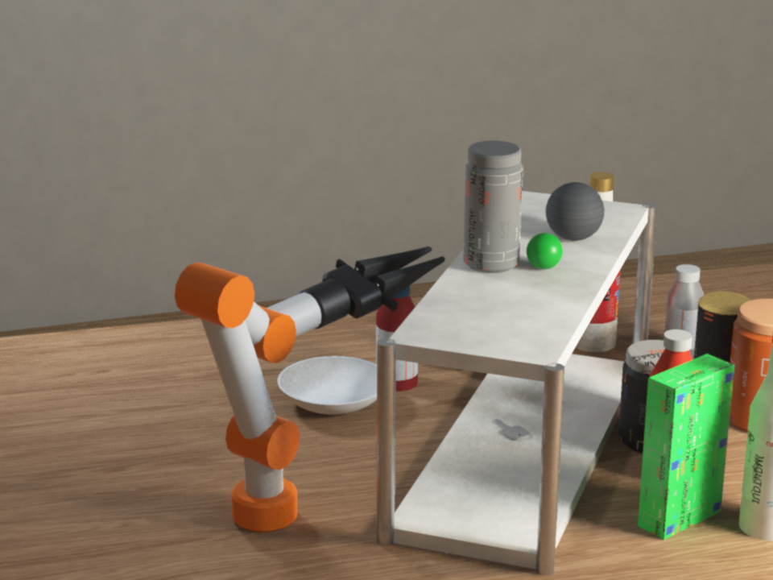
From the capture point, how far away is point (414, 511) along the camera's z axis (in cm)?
180.5

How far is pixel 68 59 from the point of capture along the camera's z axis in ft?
13.619

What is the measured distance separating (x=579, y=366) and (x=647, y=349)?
19.4cm

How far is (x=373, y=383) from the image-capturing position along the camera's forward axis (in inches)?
82.61

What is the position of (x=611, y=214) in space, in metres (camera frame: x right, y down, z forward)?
(0.268, -0.090, 2.037)

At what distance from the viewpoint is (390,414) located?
171.7cm

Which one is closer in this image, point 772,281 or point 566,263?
point 566,263

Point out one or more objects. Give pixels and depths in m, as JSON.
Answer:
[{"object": "bowl", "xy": [330, 384], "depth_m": 2.115}, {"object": "box", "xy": [685, 445], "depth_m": 1.761}]

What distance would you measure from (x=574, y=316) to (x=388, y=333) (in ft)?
1.246

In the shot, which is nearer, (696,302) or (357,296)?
(357,296)

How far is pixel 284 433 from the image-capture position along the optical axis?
1.771 meters

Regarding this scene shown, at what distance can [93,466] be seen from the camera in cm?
192.9

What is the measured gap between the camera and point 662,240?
4.852 m

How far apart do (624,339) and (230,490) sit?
63.4 centimetres

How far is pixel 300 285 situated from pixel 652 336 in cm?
237.0

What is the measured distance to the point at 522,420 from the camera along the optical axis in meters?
2.000

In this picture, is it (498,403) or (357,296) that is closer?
(357,296)

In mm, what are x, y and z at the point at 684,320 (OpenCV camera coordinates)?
(378, 38, 2177)
